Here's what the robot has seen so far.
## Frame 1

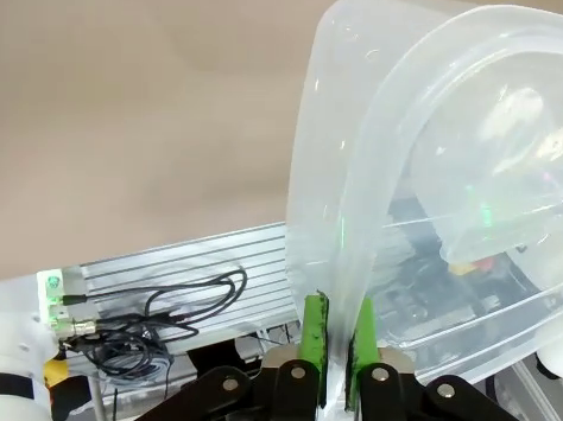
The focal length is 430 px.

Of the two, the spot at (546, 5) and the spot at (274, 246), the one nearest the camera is the spot at (546, 5).
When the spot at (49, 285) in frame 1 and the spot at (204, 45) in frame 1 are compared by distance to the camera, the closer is the spot at (204, 45) in frame 1.
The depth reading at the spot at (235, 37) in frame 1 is 25.6 centimetres.
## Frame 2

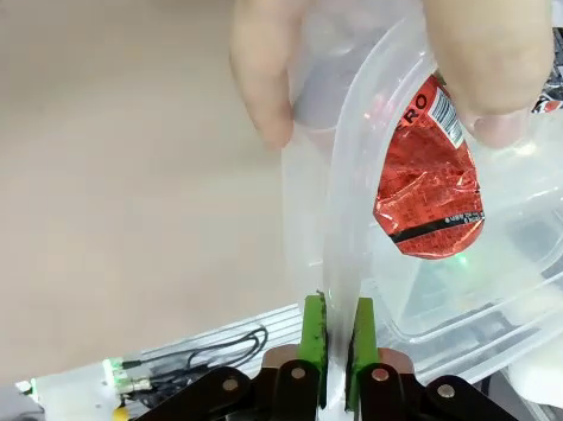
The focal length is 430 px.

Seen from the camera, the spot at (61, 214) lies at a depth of 34.0 centimetres.
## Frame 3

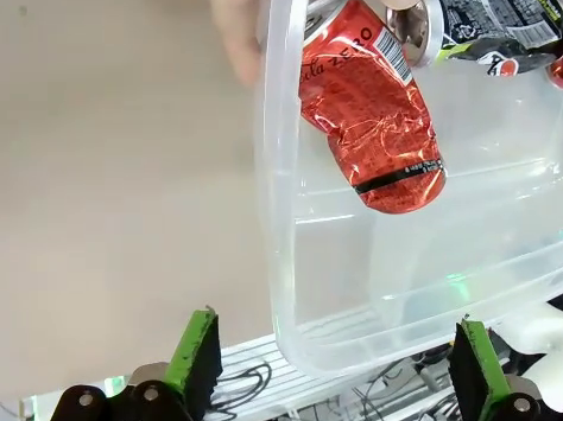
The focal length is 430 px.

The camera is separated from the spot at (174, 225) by 41.2 centimetres.
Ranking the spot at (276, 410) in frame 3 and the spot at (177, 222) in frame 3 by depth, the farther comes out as the spot at (276, 410) in frame 3.
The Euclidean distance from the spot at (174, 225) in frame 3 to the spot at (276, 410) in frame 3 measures 69.5 centimetres.
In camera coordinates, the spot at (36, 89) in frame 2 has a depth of 26.6 centimetres.
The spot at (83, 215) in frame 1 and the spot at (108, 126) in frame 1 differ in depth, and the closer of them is the spot at (108, 126) in frame 1.
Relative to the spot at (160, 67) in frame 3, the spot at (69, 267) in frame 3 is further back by 6.3 centimetres.
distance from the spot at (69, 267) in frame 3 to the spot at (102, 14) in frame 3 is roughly 24.1 centimetres
